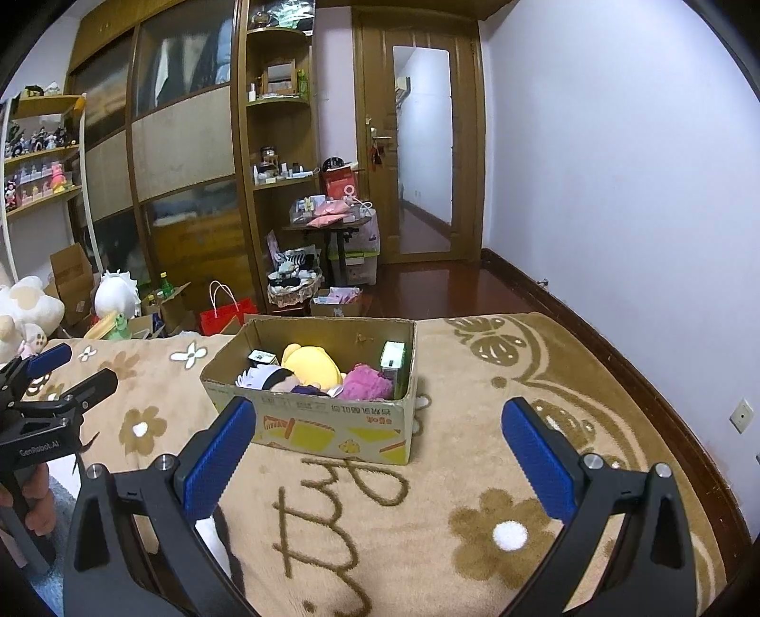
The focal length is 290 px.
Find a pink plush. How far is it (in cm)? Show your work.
Position in the image: (368, 385)
Edge pixels: (343, 382), (392, 382)
Size in pixels = 392 - 343 = 49 px
Actual size ~ 5.7 cm
Distance = focal length * actual size / size in pixels = 290 * 5.7 / 49 = 33.7 cm
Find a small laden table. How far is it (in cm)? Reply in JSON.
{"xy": [342, 225], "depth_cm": 125.6}
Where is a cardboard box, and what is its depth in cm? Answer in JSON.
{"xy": [328, 434], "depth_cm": 29.4}
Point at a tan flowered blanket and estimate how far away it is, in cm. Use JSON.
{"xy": [475, 475], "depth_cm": 28.2}
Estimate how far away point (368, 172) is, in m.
1.795
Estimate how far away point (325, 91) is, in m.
1.483
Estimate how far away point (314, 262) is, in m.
1.592
